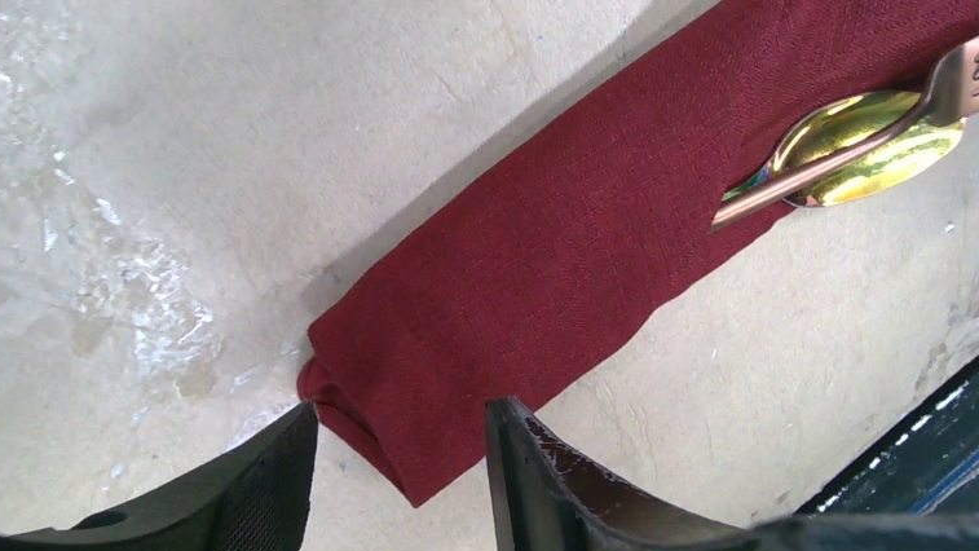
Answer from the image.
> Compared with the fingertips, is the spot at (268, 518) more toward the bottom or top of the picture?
bottom
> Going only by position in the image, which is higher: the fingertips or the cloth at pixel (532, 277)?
the cloth at pixel (532, 277)
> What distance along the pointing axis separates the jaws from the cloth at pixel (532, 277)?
about 5.2 cm
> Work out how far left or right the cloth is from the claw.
3.9 cm right
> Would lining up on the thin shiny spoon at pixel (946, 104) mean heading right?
yes
